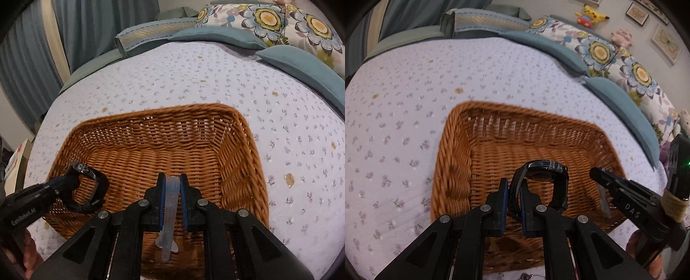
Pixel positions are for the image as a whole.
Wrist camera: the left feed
> Let me know the depth of the point at x=160, y=29. [centimeters]
71.9 centimeters
> please estimate depth for the point at x=135, y=67
[centimeters]
51.7 centimeters
> Depth check: is the point at x=243, y=161 in front of the point at x=101, y=88 from the camera's point of view?
Yes
> Which one is deeper in the image, the point at x=132, y=101 or the point at x=105, y=187?
The point at x=132, y=101
